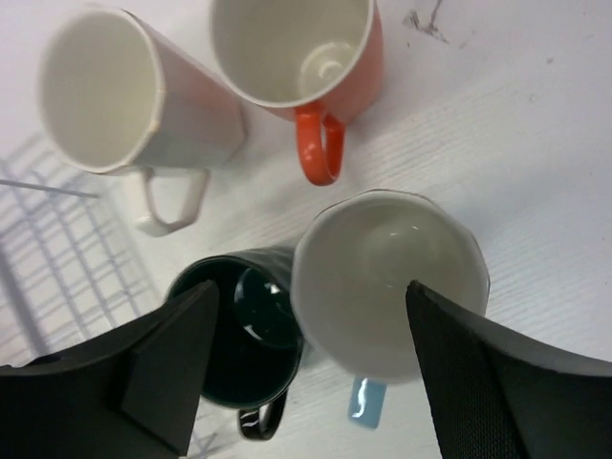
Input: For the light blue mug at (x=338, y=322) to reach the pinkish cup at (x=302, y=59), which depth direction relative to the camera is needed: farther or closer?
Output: Farther.
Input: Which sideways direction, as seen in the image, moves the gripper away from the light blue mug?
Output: Left.
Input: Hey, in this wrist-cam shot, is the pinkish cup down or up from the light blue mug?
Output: Up.
